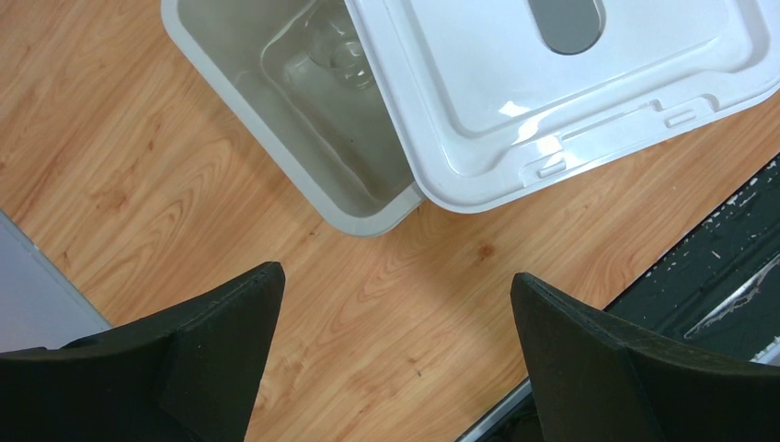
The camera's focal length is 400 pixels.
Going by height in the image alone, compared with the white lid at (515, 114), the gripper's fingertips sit lower.
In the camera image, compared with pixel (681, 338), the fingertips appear higher.
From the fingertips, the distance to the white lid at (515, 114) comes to 0.121 m.
